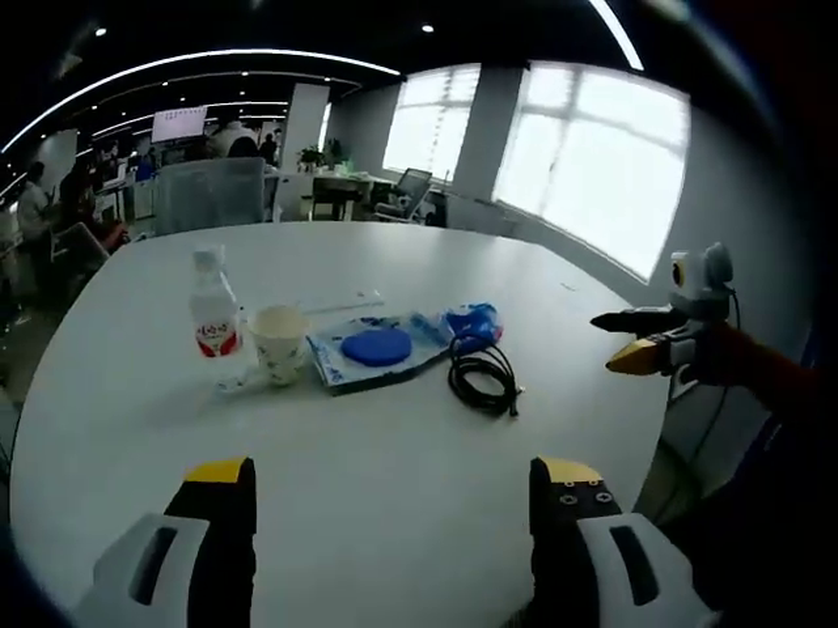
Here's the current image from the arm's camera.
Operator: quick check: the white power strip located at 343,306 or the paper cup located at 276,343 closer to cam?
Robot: Closer: the paper cup
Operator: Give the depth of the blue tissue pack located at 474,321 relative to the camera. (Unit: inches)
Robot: I'd estimate 18.7 in.
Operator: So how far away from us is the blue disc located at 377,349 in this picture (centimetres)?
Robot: It's roughly 39.1 cm from the lens.
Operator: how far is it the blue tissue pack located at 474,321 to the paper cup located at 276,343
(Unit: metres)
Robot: Around 0.323 m.
